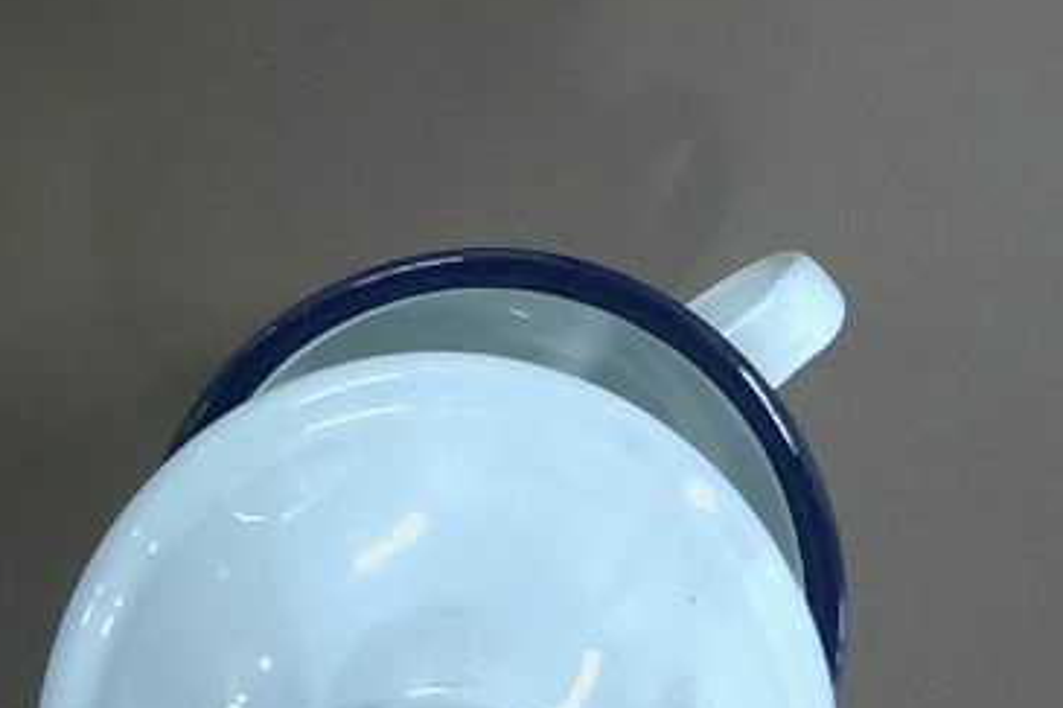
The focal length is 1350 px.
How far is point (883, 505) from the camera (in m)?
0.304
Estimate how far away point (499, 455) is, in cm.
16.6
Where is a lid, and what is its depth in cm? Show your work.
Pixel: (438, 601)
Endpoints: (71, 608), (805, 608)
Size in the image = 805 - 71 = 734 px
Real size ≈ 9.1 cm
Depth = focal length × real size / size in the image = 1350 × 9.1 / 734 = 16.7 cm
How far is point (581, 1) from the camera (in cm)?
31.5
